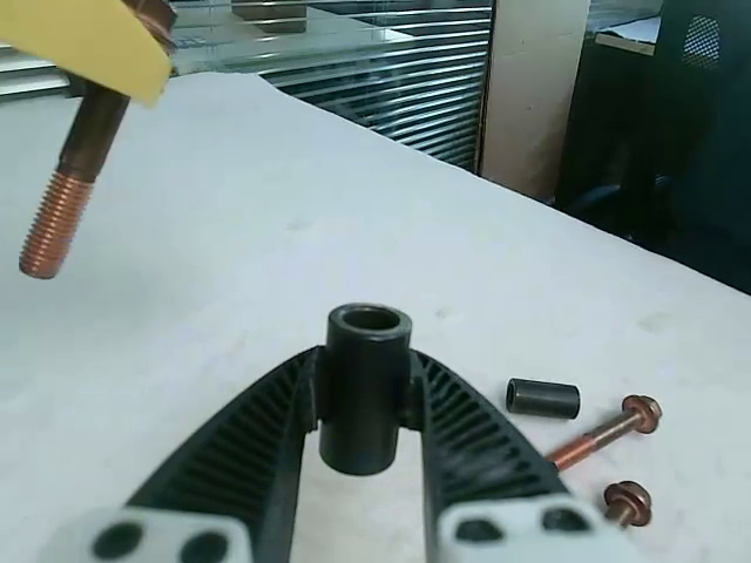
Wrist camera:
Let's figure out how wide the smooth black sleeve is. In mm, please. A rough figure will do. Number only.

19

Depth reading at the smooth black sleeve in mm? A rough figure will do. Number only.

110

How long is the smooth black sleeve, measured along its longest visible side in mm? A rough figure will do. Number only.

39

